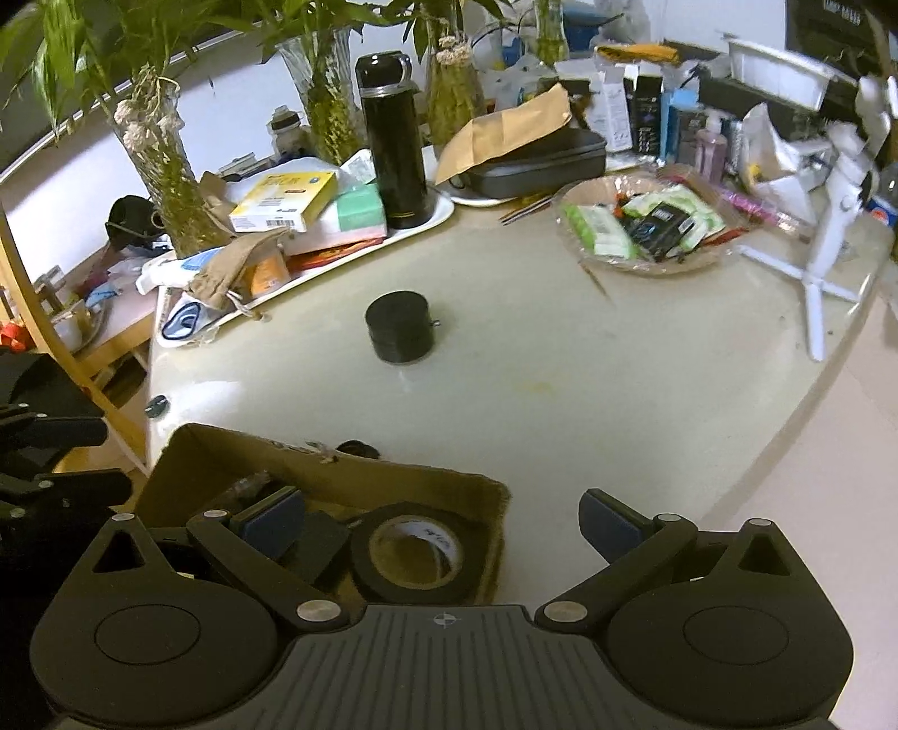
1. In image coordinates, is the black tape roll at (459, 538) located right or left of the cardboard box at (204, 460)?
right
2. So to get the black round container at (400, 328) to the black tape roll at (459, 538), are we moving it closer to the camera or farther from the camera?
closer
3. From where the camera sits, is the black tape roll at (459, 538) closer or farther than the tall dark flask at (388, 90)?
closer
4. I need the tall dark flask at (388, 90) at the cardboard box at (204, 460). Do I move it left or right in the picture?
left
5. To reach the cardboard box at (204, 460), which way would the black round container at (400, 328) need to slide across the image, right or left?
left
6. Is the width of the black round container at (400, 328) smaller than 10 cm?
yes
